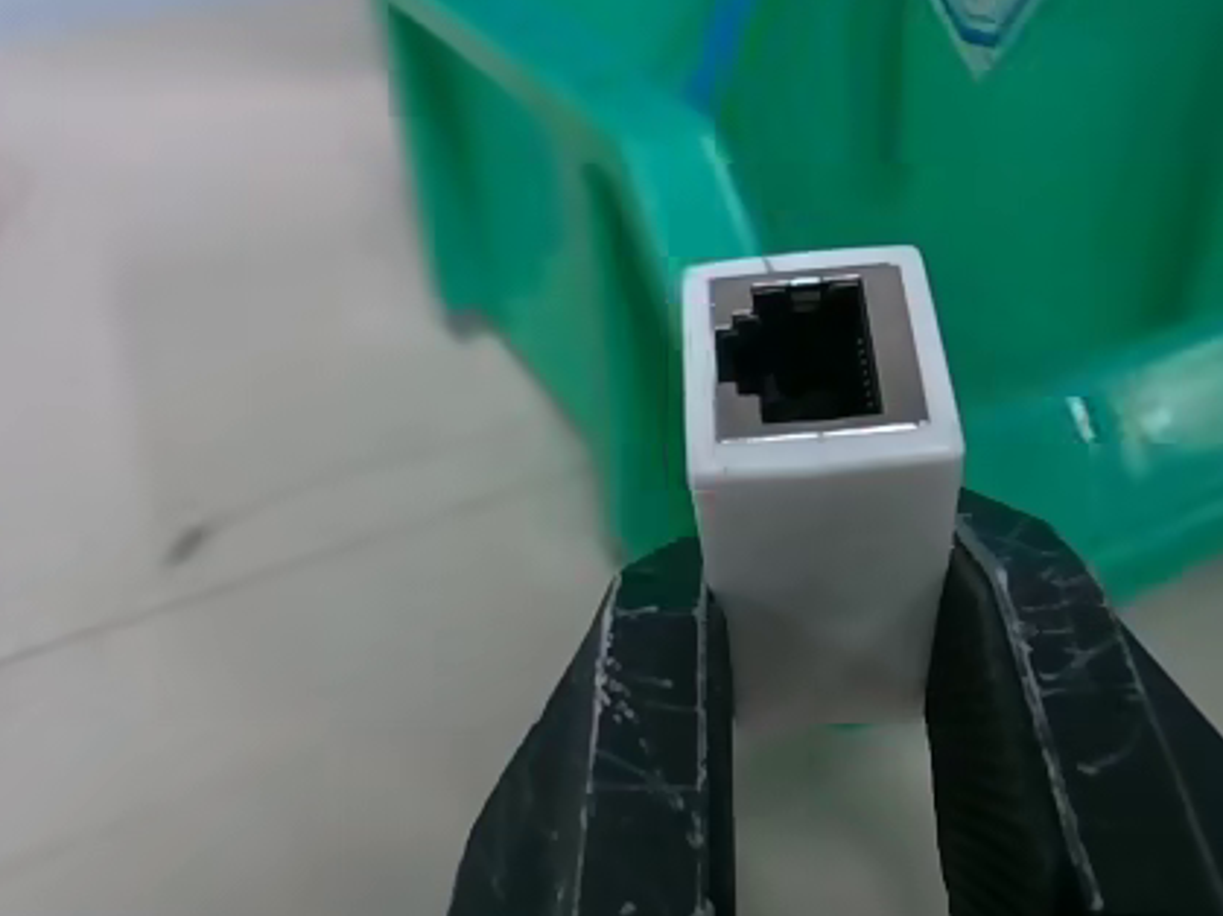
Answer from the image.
[request] Would the left arm have the shorter reach to the green bin @ (1186,170), if arms stood at the photo's left and right edges?
[reply] No.
[request] For someone facing the lens head-on, which arm, right or left, could reach the green bin @ (1186,170) without crossing their body?
[reply] Left.
